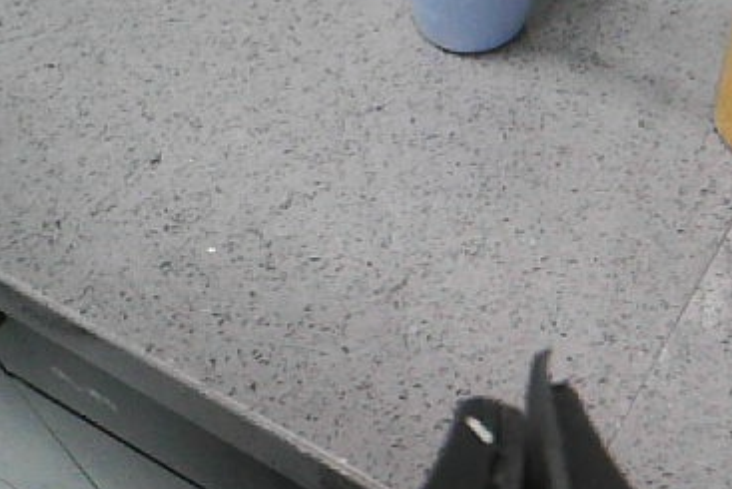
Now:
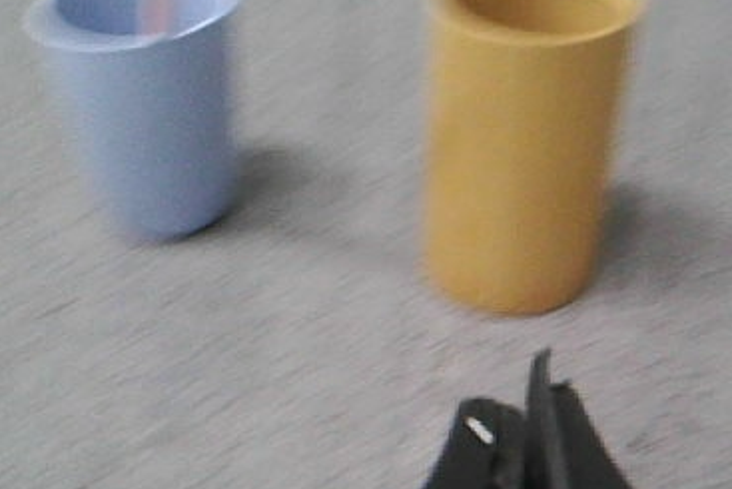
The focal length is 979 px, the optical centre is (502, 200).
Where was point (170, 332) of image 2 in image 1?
[475, 148]
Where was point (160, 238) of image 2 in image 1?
[464, 50]
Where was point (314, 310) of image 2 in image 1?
[609, 146]
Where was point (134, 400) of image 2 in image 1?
[443, 210]
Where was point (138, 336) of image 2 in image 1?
[446, 147]
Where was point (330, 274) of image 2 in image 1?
[625, 110]
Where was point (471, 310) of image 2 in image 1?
out of view
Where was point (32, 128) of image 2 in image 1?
out of view
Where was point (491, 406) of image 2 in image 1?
on the gripper
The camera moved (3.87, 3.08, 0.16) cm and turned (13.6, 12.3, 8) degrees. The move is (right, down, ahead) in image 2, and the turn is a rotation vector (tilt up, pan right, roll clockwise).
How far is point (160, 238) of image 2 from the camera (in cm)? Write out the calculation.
In image 1: (464, 50)
Lens distortion: small
With the camera's turn undone = (464, 50) rotated by (-13.6, -12.3, -8) degrees = (244, 305)
Disparity in x = 244 − 160 = 84 px
Pixels from centre = 244 − 502 = -258 px
Depth = (focal length × move right − pixels from centre × move ahead) / disparity = (979 × 3.87 − (-258) × 0.16) / 84 = (3788.73 − (-41.28)) / 84 = 3830.01 / 84 = 45.6 cm
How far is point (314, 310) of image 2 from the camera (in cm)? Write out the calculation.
In image 1: (609, 146)
Lens distortion: small
With the camera's turn undone = (609, 146) rotated by (-13.6, -12.3, -8) degrees = (406, 381)
Disparity in x = 406 − 314 = 92 px
Pixels from centre = 406 − 502 = -96 px
Depth = (focal length × move right − pixels from centre × move ahead) / disparity = (979 × 3.87 − (-96) × 0.16) / 92 = (3788.73 − (-15.36)) / 92 = 3804.09 / 92 = 41.3 cm
